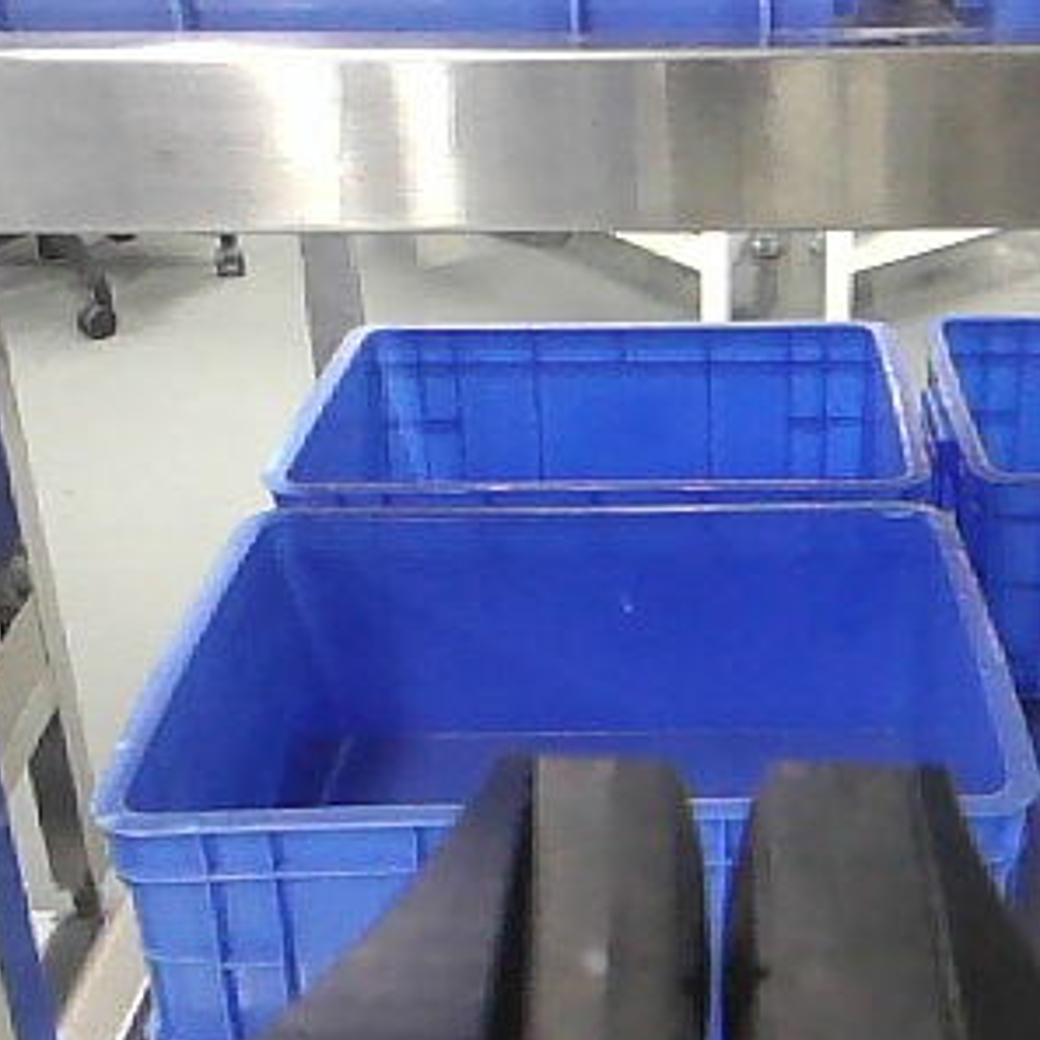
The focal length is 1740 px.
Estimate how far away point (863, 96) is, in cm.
54.2
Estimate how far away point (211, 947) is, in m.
0.763
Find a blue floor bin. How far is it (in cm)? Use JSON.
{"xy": [365, 653], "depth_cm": 103.4}
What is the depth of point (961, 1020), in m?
0.088
